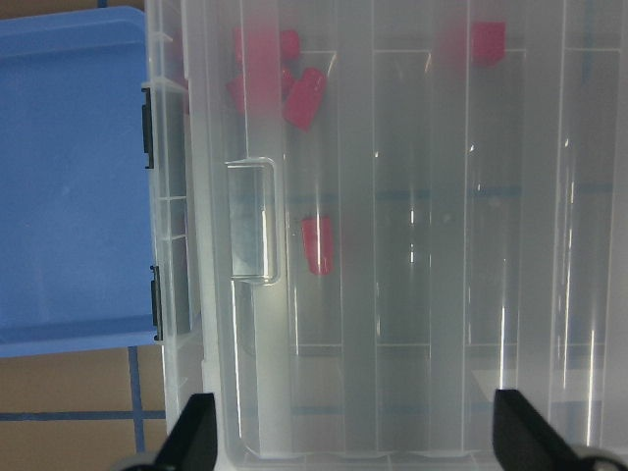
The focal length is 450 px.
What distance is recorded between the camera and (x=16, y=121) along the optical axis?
0.465 meters

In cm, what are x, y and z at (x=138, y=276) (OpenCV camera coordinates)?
(-19.1, 4.4, 48.3)

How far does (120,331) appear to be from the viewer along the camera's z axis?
1.563ft

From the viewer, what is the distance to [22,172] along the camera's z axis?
47.1cm

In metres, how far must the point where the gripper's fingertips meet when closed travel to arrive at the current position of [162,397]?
0.406

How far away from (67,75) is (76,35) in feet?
0.145

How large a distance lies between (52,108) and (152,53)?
0.245 meters

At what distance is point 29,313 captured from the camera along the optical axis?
49.0 cm

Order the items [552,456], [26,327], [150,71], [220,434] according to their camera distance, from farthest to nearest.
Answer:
[26,327], [220,434], [150,71], [552,456]

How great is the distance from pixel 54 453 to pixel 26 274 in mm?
210

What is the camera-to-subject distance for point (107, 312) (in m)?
0.489

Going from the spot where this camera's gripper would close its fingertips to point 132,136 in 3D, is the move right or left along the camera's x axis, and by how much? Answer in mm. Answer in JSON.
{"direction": "left", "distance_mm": 201}

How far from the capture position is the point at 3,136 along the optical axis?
467 mm

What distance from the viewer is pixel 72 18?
16.47 inches

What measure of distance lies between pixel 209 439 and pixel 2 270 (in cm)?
46.3

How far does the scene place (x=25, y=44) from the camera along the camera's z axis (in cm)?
44.0

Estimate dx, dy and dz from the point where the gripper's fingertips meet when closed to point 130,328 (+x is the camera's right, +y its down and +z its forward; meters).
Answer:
(-0.209, 0.040, 0.316)

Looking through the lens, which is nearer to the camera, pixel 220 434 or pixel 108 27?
pixel 220 434

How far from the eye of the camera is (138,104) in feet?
1.510

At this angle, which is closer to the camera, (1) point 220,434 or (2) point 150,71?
(2) point 150,71

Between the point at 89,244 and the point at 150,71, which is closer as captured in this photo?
the point at 150,71

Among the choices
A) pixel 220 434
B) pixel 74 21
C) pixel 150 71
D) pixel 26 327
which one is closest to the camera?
pixel 150 71

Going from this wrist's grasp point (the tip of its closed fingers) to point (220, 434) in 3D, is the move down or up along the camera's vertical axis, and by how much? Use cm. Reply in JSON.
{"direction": "down", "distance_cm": 9.2}

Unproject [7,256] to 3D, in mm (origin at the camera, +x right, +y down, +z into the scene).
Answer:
(-332, 23, 483)

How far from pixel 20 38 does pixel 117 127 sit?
115 millimetres

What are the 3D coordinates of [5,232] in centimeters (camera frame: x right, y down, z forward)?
(-33.2, -0.3, 47.9)

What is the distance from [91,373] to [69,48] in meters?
0.342
